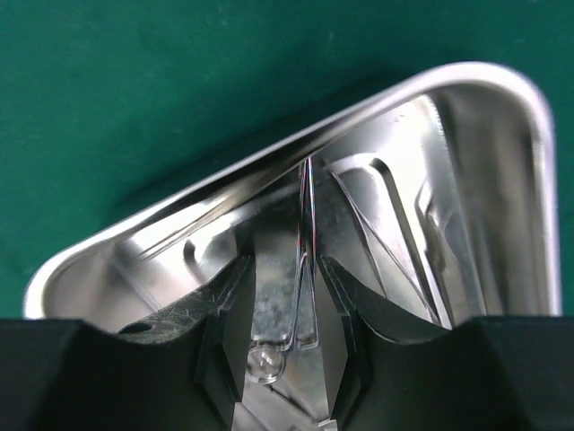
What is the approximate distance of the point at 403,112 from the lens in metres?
0.130

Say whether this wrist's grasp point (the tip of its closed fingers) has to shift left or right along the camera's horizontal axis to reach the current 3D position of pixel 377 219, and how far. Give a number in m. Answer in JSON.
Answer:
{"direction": "right", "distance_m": 0.043}

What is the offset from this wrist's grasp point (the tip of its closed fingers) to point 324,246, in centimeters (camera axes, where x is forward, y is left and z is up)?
(0.7, -2.0, 0.5)

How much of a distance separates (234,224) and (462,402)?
4.60 inches

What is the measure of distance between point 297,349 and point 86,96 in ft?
0.487

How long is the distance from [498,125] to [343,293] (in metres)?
0.071

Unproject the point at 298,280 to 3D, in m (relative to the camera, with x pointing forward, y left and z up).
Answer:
(0.163, -0.006, -0.031)

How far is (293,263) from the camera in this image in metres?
0.159

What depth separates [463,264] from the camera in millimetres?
171

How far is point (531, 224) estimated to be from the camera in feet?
0.384

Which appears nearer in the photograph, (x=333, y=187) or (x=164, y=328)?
(x=164, y=328)

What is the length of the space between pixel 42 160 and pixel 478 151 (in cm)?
15.8

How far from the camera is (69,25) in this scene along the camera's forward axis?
104 millimetres

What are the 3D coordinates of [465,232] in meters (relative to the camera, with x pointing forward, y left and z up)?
(0.161, -0.083, -0.008)

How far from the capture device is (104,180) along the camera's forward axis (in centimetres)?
12.8

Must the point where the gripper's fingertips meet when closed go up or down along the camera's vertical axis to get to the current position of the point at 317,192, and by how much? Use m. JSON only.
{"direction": "up", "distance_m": 0.027}

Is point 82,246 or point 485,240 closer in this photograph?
point 82,246

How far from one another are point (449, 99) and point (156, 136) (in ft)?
0.340

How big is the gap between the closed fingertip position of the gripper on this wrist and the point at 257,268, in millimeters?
15

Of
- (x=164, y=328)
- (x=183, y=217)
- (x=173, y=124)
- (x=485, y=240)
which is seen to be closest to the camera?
(x=164, y=328)

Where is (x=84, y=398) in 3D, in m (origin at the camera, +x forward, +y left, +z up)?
(0.033, 0.019, -0.017)

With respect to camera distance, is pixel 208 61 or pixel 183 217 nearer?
pixel 208 61

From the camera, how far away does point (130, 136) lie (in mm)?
121

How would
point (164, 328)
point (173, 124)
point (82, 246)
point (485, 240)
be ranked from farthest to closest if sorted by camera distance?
point (485, 240)
point (173, 124)
point (82, 246)
point (164, 328)

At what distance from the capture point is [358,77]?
0.121 m

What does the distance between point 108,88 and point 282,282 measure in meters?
0.104

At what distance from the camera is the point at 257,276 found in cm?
16.1
